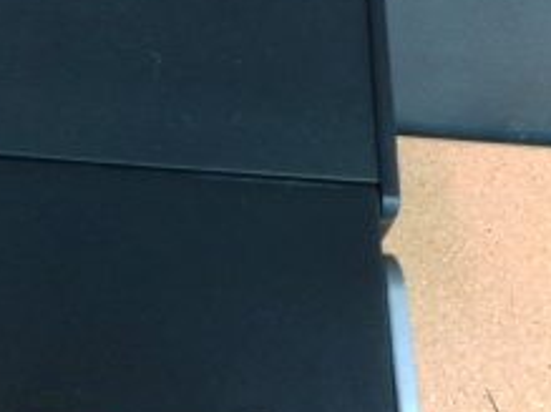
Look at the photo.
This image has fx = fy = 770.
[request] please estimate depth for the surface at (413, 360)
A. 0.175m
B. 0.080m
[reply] A
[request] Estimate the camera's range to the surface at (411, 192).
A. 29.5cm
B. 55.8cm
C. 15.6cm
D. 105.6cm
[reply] B
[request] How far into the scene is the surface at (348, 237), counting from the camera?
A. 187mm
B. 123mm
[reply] A
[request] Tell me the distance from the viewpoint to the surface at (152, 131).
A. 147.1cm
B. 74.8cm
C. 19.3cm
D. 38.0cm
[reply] C
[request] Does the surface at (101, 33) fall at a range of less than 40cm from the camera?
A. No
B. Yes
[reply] B
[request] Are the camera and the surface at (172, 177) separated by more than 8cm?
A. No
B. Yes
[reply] B
